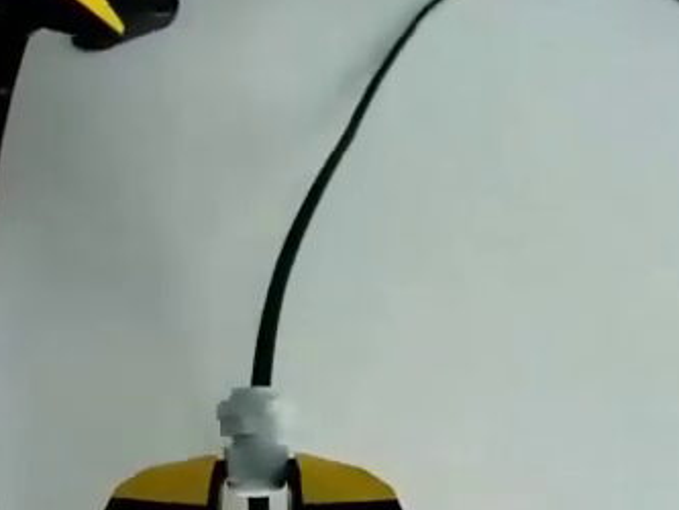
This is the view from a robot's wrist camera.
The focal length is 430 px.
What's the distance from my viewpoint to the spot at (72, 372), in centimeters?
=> 16.6 cm
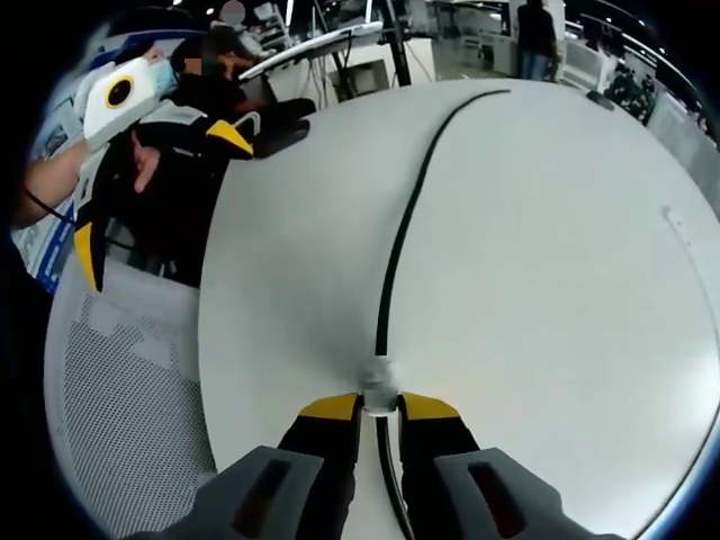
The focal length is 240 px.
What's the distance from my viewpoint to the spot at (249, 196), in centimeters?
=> 25.4 cm
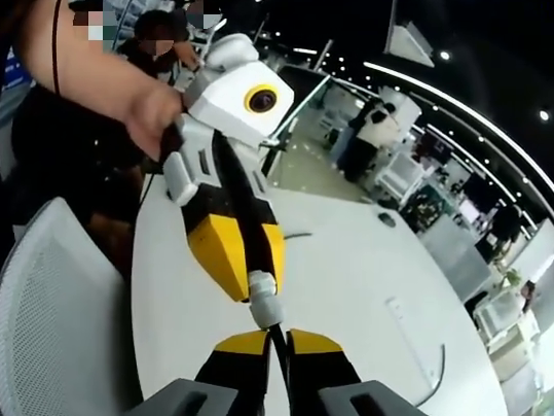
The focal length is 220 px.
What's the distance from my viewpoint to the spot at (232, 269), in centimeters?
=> 11.5 cm
